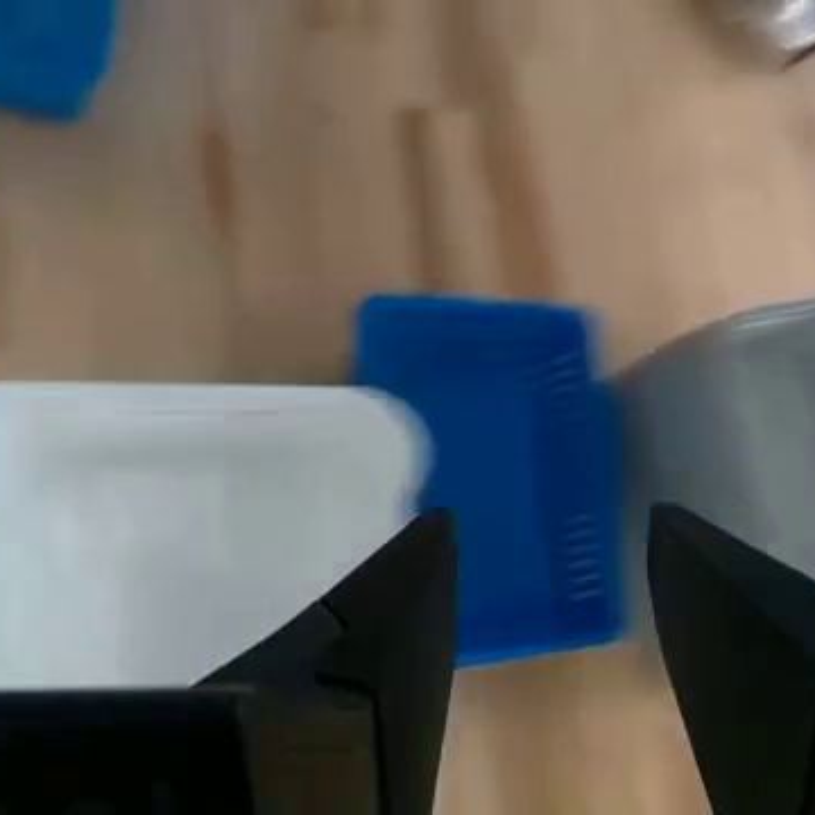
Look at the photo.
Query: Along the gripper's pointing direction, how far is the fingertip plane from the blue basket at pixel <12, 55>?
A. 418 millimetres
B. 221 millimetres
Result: B
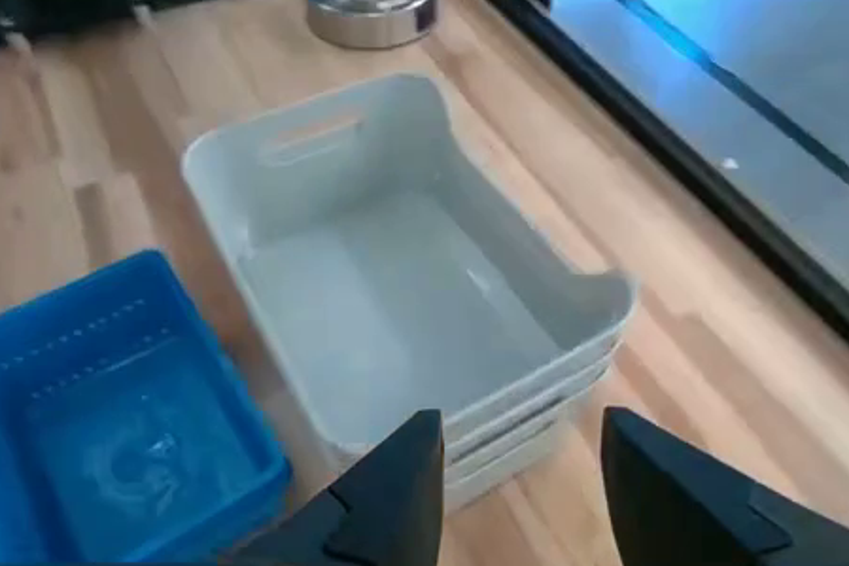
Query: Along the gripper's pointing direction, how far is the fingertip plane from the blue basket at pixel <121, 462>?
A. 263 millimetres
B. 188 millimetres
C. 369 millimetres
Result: B
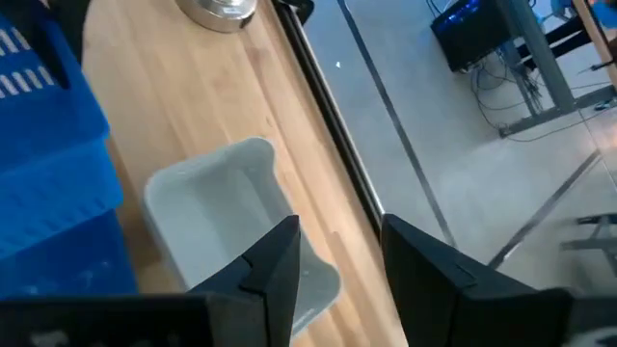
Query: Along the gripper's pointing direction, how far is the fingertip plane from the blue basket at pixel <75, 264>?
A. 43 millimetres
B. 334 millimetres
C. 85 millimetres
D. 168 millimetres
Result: D
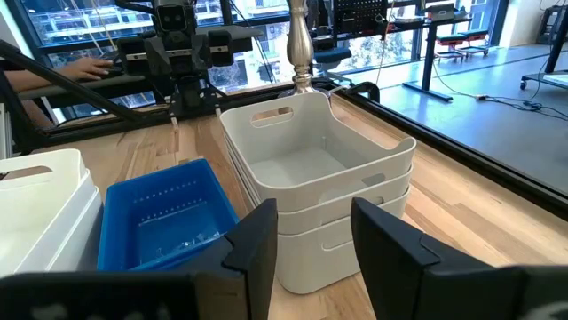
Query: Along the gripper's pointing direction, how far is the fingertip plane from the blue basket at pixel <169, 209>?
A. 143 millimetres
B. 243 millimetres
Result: B
